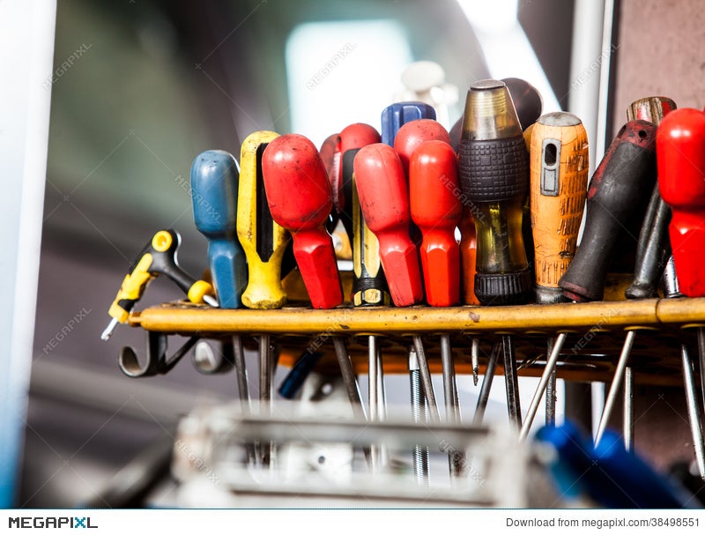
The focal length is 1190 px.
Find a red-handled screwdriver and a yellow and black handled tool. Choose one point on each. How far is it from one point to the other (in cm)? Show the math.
Red-handled screwdriver: pixel (304, 211), depth ≈ 69.1 cm
Yellow and black handled tool: pixel (260, 229), depth ≈ 74.2 cm
Difference across the image ≈ 3.1 cm
Depth difference = 74.2 - 69.1 = 5.1 cm
Distance = √(difference across the image² + depth difference²) = √(3.1² + 5.1²) = 6.0 cm
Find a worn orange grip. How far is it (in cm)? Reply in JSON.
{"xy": [556, 196], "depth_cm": 66.5}
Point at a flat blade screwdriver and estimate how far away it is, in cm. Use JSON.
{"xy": [498, 207], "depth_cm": 67.0}
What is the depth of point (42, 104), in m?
0.953
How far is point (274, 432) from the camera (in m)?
0.498
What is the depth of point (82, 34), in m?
0.993
